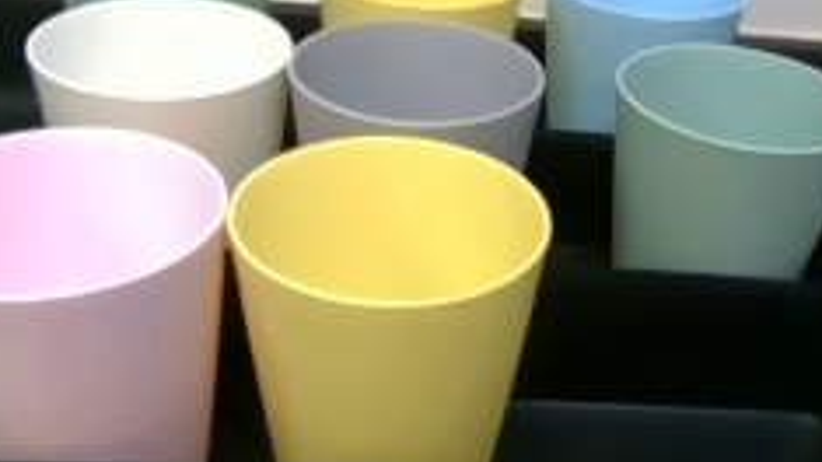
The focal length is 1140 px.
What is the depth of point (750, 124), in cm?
37.2
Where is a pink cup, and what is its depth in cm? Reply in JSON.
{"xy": [47, 236], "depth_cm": 28.2}
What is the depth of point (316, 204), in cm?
28.3
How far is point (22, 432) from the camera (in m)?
0.247
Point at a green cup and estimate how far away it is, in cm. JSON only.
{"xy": [729, 173], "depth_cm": 31.7}
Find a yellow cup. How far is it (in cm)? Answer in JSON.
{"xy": [386, 229], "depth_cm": 29.5}
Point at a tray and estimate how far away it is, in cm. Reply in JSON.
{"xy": [683, 425], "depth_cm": 34.9}
